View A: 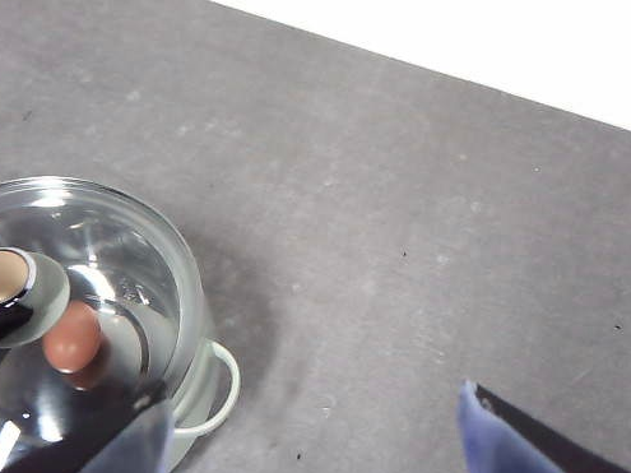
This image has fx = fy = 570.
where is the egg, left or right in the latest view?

left

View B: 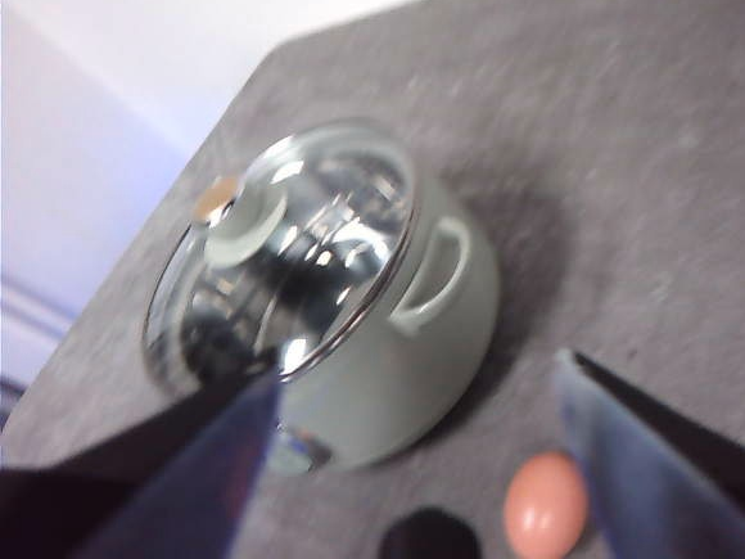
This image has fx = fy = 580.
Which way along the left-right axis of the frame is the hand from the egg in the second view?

left

